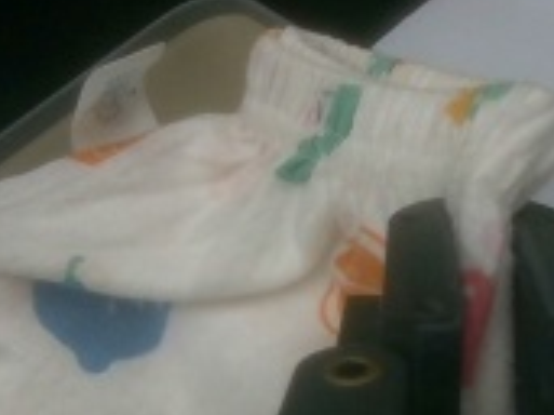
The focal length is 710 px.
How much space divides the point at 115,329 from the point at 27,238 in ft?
0.084

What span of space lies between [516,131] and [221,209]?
75mm

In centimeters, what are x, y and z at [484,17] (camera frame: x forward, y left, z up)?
(41.4, -12.6, 11.6)

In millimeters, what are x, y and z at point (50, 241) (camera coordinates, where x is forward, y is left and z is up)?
(150, 44, -7)

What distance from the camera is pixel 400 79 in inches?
5.69

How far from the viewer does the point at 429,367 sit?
0.073m

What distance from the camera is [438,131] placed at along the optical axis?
0.117 meters

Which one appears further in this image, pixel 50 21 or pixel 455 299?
pixel 50 21

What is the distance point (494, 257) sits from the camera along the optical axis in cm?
8.8

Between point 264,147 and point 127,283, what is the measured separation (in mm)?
46

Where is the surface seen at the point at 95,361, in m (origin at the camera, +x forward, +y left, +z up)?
(0.142, 0.033, -0.029)

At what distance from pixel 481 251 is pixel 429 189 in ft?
0.083

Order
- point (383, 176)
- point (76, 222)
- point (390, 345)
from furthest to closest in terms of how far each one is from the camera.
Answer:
point (76, 222) > point (383, 176) > point (390, 345)

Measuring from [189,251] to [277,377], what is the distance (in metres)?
0.035

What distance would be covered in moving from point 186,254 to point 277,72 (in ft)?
0.163

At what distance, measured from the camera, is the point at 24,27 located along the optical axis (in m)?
1.074

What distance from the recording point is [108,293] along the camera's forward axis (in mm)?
144

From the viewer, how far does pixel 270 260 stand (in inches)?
5.54

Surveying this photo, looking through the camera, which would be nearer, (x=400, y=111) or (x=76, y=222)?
(x=400, y=111)

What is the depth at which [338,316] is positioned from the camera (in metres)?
0.126

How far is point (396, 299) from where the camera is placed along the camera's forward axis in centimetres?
7.8

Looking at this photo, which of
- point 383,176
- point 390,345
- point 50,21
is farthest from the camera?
point 50,21

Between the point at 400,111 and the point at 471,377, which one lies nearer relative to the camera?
the point at 471,377
